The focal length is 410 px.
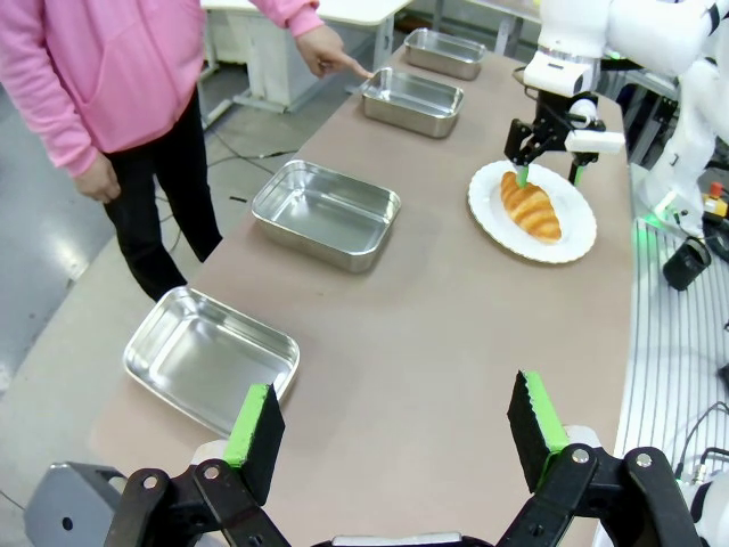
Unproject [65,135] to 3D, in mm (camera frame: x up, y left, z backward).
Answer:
(261, 539, -575)

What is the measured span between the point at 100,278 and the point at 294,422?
5.258 ft

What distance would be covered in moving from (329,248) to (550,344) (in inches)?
12.34

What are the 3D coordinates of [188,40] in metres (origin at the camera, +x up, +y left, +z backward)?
(0.508, 0.374, -0.721)

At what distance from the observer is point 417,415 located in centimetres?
44.5

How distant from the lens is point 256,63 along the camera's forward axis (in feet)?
6.734

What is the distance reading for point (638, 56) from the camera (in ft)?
1.247

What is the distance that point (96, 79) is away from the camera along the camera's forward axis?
588 millimetres

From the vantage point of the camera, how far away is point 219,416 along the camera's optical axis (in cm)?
42.5

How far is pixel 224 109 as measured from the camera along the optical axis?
220.3 centimetres

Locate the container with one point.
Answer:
(412, 100)

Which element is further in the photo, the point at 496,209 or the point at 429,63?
the point at 429,63

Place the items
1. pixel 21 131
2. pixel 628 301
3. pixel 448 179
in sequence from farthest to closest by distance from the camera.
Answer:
pixel 21 131, pixel 448 179, pixel 628 301

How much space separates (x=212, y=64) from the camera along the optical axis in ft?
7.945

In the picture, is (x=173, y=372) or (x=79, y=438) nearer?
(x=173, y=372)

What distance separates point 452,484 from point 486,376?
13.8 centimetres

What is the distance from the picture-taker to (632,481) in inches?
3.06

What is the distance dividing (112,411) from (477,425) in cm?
43.4
